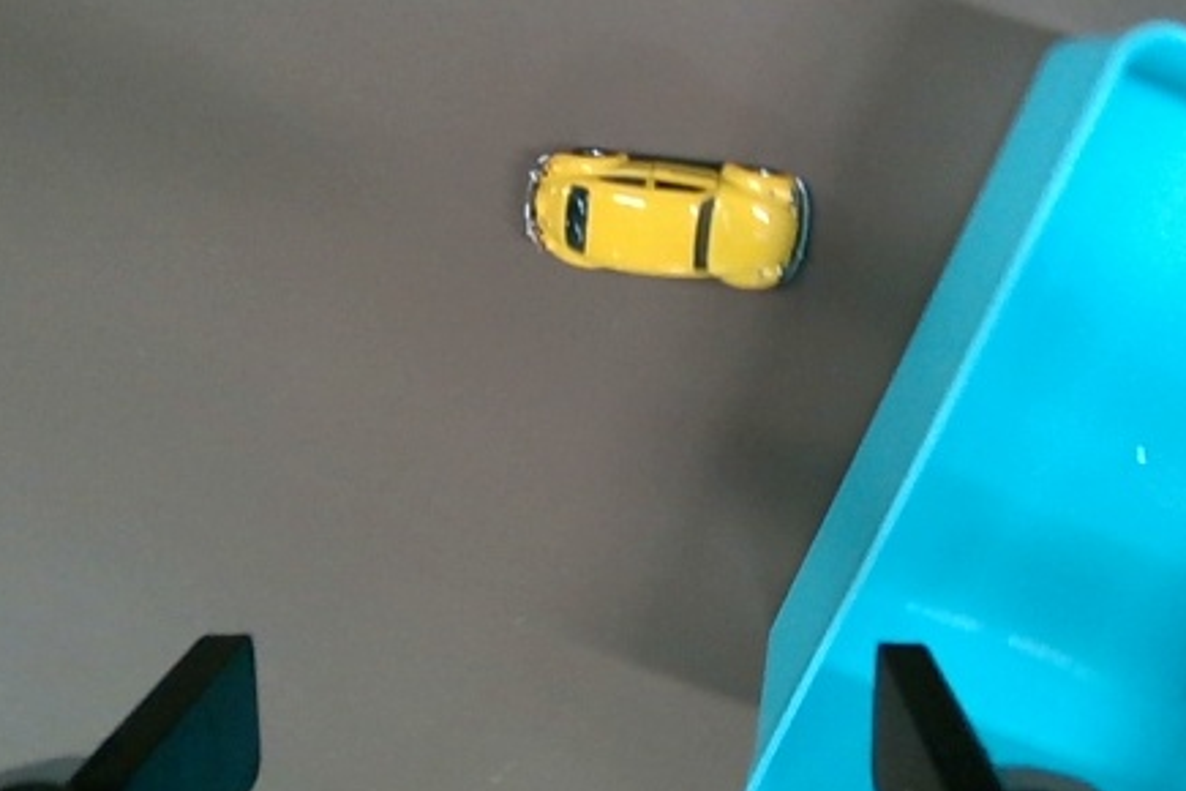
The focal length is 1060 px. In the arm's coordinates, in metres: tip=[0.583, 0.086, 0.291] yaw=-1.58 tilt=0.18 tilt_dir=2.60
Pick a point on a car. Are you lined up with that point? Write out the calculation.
Car: at (661, 214)
Going straight down, the gripper lands at: (672, 255)
Offset right in the image ≈ -0.004 m
Offset up in the image ≈ 0.016 m
Image right, in the arm's axes = (cos(yaw), sin(yaw)) = (cos(-1.58), sin(-1.58)) = (-0.009, -1.000)
Image up, in the arm's axes = (-sin(yaw), cos(yaw)) = (1.000, -0.009)
Move = offset right * image right + offset up * image up = -0.004 * (-0.009, -1.000) + 0.016 * (1.000, -0.009) = (0.016, 0.004) m
Goal = tip + move = (0.583, 0.086) + (0.016, 0.004) = (0.599, 0.090) m
Distance to move = sqrt(0.016^2 + 0.004^2) = 0.016 m
Lined up (within 0.02 m)? 0.016 < 0.02, so yes
